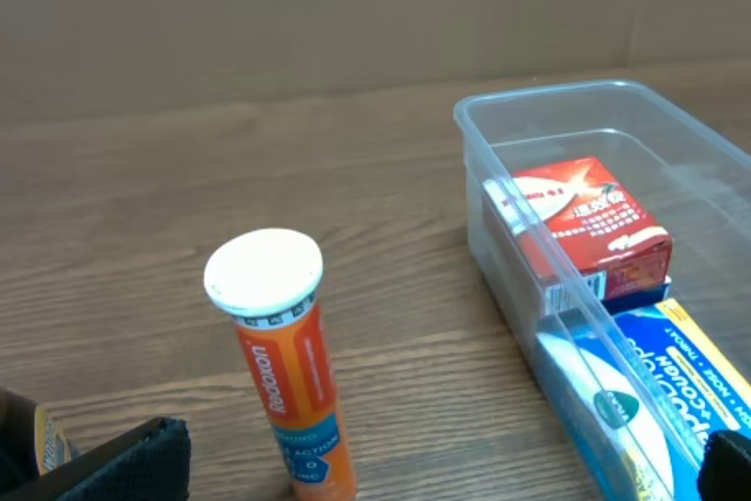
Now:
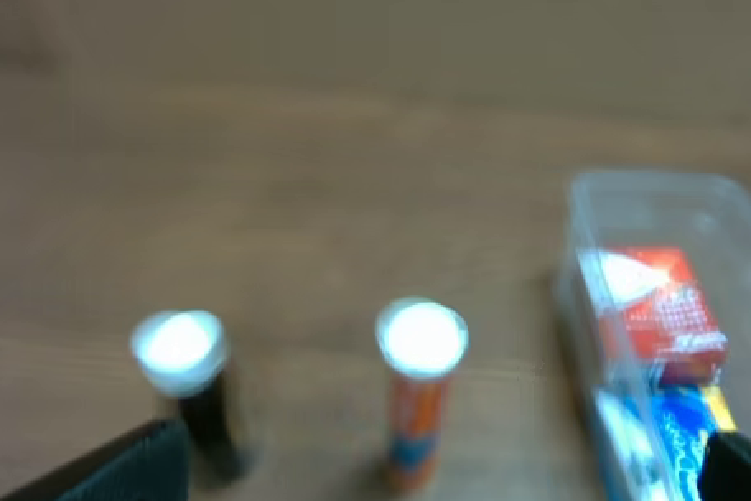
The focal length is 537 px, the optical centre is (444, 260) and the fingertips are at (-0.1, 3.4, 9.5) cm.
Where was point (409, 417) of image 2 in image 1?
[277, 392]
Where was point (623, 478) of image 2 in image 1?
[593, 426]
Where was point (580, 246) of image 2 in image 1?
[481, 176]
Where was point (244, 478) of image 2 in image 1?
out of view
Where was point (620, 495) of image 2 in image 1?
[595, 449]
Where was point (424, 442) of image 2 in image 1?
[317, 432]
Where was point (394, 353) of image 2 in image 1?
[221, 294]
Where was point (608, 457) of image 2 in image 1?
[570, 404]
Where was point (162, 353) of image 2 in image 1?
out of view
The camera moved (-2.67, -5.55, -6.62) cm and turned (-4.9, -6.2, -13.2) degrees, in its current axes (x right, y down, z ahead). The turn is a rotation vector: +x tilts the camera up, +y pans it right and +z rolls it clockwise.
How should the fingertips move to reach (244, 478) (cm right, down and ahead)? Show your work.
Match in image 1: out of view, so can't triangulate
Depth ~ 31.3 cm
Right of the camera ~ -11.8 cm
Down from the camera ~ 12.8 cm
From the fingertips = (right, down, depth) - fingertips = (-11.8, 12.8, 31.3) - (-0.1, 3.4, 9.5) = (-11.7, 9.4, 21.8) cm
Would closing now pinch that exact spot? no
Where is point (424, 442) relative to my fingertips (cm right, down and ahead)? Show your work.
Match in image 1: (317, 432)
Lens distortion: small
Without the rotation = (317, 432) rotated by (4.9, 6.2, 13.2) degrees = (350, 354)
Shift in y = 354 - 442 = -88 px
Pixels from centre = 354 - 260 = 94 px
Depth = (focal length * move down - pixels from centre * move ahead) / shift = (537 * (-5.55) - 94 * (-6.62)) / (-88) = (-2980.35 - (-622.28)) / (-88) = -2358.07 / (-88) = 26.8 cm
Right of the camera = (x - centre x) * depth / focal length = (424 - 444) * 26.8 / 537 = -1.0 cm
Down from the camera = (y - centre y) * depth / focal length = (442 - 260) * 26.8 / 537 = 9.1 cm
From the fingertips = (right, down, depth) - fingertips = (-1.0, 9.1, 26.8) - (-0.1, 3.4, 9.5) = (-0.9, 5.7, 17.3) cm
Would closing now pinch that exact spot? no
